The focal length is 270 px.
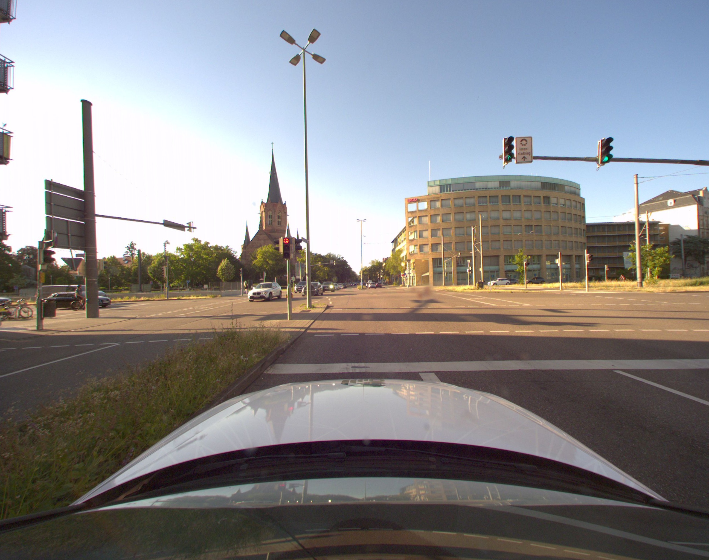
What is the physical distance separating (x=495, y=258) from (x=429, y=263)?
50.1 feet

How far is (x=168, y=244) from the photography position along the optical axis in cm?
6302

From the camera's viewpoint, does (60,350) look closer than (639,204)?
Yes

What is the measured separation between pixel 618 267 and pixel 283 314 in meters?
102

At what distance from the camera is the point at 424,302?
1561 centimetres

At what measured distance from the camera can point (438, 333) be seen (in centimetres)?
719

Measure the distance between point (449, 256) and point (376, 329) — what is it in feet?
196

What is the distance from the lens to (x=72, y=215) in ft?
46.0

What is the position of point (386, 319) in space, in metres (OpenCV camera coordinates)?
(1.00, 1.50, 9.77)

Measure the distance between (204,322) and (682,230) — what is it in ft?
389

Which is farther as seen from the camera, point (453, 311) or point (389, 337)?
point (453, 311)

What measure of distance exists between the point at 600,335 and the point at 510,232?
211ft

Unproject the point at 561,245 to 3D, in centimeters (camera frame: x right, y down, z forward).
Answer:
(4970, -810, 6509)

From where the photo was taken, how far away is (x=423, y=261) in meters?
76.5

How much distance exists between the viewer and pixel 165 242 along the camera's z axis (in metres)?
62.9

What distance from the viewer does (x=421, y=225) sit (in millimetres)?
65698

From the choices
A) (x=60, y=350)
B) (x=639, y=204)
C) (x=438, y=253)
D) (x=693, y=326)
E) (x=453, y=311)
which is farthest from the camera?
(x=438, y=253)

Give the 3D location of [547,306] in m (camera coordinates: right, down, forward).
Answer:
(9.25, 1.35, 13.03)

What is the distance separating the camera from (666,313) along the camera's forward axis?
1042cm

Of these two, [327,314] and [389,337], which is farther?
[327,314]

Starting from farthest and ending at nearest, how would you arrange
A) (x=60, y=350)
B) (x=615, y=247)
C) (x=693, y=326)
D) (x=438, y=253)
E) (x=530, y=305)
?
(x=615, y=247) > (x=438, y=253) > (x=530, y=305) > (x=693, y=326) > (x=60, y=350)

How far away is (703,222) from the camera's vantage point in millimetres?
74148

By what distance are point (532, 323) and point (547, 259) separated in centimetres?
6816
